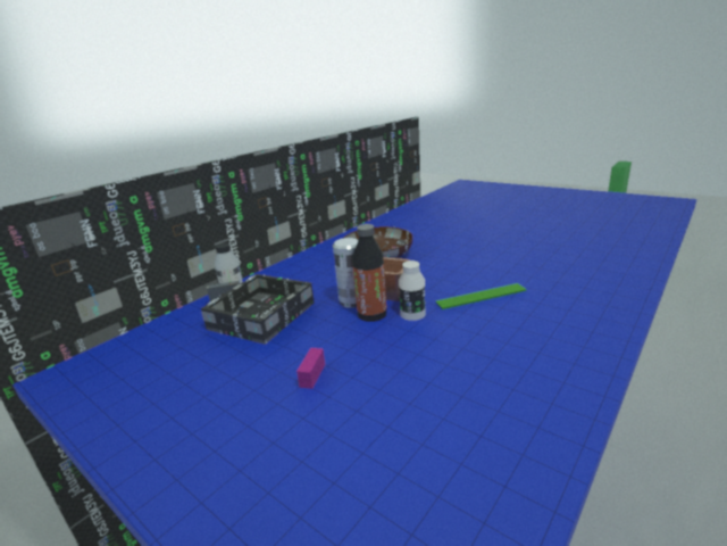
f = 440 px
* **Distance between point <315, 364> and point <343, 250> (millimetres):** 243 mm
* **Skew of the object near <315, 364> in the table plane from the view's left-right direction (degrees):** 76°
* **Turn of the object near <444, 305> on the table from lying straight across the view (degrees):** 16°
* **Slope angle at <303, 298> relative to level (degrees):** 89°
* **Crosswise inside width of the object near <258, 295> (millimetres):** 127 mm
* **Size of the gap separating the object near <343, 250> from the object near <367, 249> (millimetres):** 10 mm
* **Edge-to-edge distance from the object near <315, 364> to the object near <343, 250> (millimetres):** 183 mm
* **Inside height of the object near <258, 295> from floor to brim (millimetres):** 39 mm
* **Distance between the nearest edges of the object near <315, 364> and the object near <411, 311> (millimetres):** 191 mm
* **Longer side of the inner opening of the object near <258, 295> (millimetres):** 146 mm
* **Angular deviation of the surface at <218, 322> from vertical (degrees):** 0°
